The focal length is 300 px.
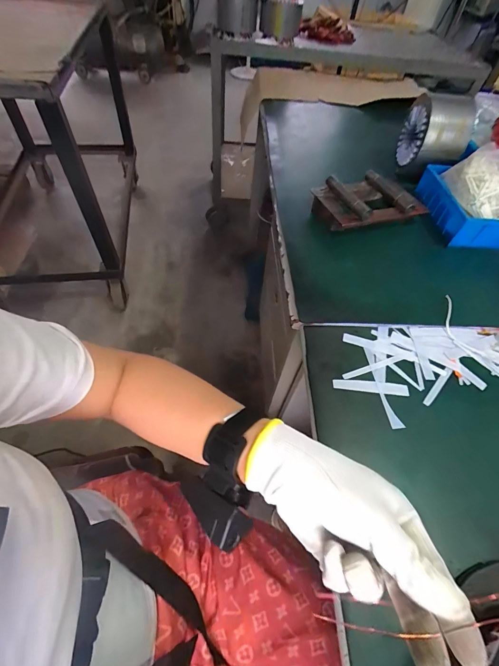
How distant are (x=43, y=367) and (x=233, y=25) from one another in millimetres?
1448

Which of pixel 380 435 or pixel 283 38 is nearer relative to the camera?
pixel 380 435

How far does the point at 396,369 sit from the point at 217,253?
1.594m

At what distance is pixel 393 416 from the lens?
14.72 inches

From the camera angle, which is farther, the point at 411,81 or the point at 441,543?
the point at 411,81

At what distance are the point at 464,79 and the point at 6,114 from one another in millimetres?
2533

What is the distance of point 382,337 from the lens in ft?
1.433

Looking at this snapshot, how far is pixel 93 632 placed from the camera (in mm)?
259

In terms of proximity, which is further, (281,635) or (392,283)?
(392,283)

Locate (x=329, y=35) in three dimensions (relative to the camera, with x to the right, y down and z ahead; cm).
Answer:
(36.0, -133.6, 136.6)

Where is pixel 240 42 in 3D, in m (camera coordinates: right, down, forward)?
(-0.034, -1.120, 1.170)

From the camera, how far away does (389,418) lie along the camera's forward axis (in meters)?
0.372

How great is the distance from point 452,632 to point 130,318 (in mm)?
1402

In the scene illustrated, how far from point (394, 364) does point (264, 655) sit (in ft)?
1.267

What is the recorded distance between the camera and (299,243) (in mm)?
565

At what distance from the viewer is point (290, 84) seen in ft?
3.675

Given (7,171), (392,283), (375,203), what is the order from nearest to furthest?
(392,283), (375,203), (7,171)

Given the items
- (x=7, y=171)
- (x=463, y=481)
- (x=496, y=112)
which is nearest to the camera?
(x=463, y=481)

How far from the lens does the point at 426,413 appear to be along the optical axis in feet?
1.241

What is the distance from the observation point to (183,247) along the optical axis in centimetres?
189.8

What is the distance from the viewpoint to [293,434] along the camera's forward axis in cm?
24.3

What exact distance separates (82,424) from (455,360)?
96.1 centimetres

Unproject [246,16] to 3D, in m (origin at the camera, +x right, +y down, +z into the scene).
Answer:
(-0.011, -1.156, 1.109)
